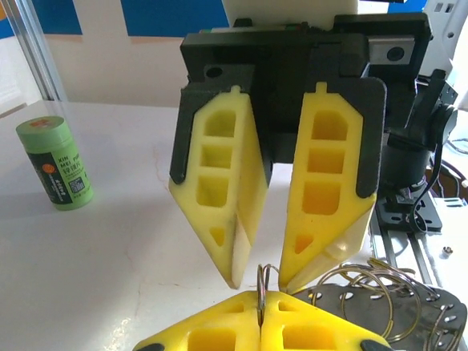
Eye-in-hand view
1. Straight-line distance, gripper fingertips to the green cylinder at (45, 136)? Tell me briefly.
From the end effector fingertips to the green cylinder at (45, 136) it is 35.2 centimetres.
